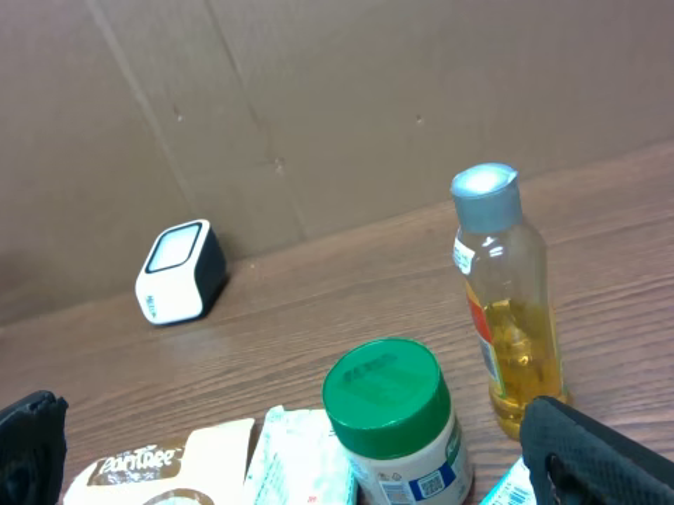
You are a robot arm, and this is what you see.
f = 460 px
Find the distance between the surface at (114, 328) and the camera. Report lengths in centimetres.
approximately 62.0 centimetres
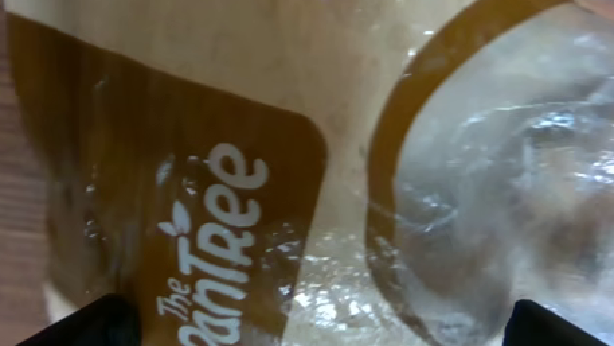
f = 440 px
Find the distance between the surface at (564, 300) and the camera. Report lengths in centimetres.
approximately 10.4 centimetres
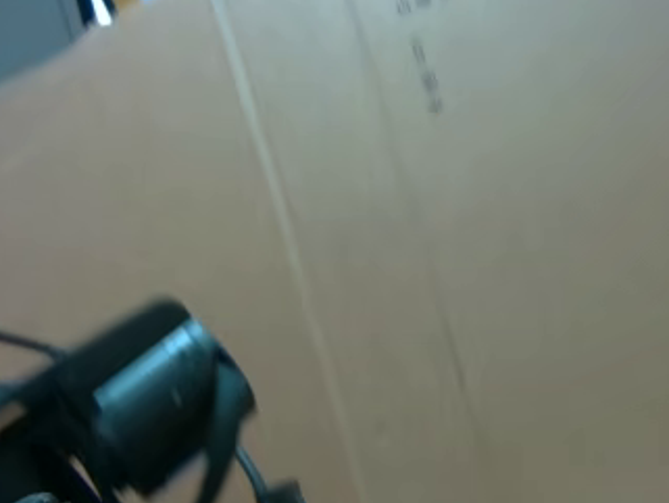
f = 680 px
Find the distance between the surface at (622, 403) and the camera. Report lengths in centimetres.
approximately 57.7 centimetres
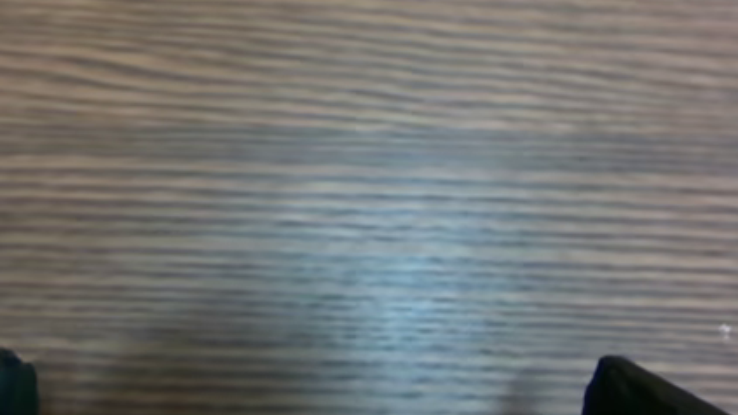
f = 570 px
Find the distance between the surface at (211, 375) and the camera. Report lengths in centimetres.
approximately 11.4 centimetres
